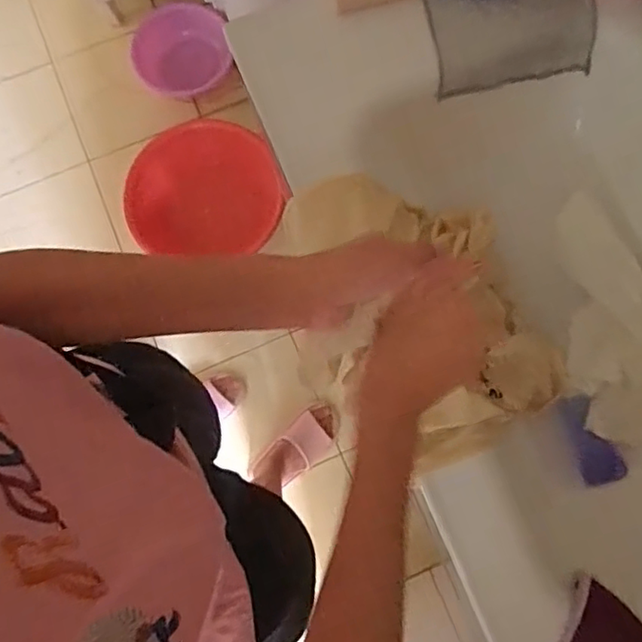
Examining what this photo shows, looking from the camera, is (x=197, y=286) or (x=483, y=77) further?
(x=483, y=77)

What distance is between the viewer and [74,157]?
4.780 ft

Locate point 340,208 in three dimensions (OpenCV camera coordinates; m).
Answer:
(0.021, -0.114, 0.560)

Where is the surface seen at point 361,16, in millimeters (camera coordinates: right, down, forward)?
(42, -313, 560)

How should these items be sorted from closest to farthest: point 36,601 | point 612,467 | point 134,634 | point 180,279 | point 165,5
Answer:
point 36,601 < point 134,634 < point 180,279 < point 612,467 < point 165,5

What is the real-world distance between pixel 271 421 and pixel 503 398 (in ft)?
2.751

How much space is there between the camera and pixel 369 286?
14.89 inches

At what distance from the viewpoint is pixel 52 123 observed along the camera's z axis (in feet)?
4.794

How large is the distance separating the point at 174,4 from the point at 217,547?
1.422 meters

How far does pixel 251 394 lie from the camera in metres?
1.336

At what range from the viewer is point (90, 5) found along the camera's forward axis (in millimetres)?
1408

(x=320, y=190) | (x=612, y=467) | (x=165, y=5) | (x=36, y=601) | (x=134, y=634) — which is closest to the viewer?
(x=36, y=601)

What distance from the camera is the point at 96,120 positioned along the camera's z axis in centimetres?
145.3

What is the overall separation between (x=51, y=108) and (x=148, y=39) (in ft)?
0.997

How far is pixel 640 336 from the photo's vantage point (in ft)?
1.995

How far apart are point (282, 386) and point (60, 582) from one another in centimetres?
107.2

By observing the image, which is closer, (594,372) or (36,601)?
(36,601)

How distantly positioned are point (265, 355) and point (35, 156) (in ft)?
2.559

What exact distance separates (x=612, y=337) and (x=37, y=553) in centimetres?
57.6

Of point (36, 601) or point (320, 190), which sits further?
point (320, 190)

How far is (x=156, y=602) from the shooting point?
28.4 cm

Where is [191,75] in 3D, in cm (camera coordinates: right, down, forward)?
(-31.9, -61.4, 139.4)

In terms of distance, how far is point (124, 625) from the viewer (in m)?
0.261
